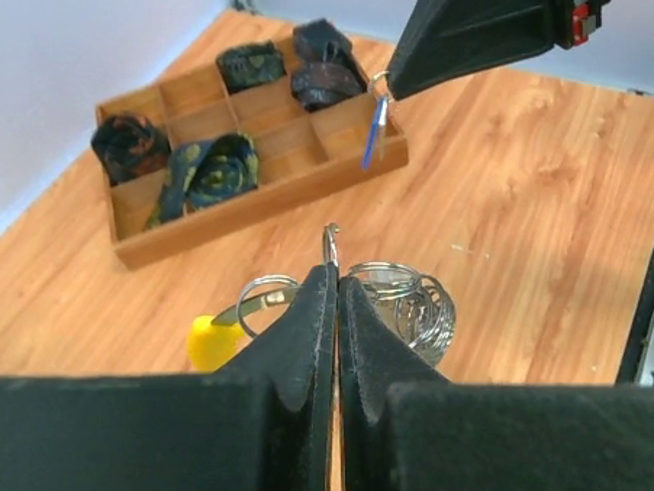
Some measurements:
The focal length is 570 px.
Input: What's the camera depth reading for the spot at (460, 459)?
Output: 3.2 cm
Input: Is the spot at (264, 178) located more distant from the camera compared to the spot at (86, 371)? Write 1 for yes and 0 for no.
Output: 1
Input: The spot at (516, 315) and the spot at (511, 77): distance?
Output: 34.5 cm
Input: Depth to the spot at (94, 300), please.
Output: 63.8 cm
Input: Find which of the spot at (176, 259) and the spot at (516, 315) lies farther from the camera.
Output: the spot at (176, 259)
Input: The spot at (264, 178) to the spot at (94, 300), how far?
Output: 23.7 cm
